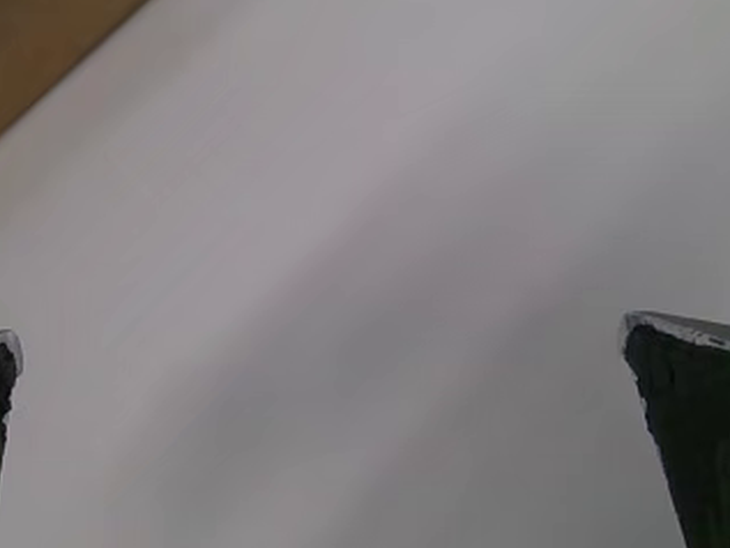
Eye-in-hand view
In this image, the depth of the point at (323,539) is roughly 147 mm.
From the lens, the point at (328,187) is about 188 mm away.
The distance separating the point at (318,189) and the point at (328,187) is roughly 2 mm.
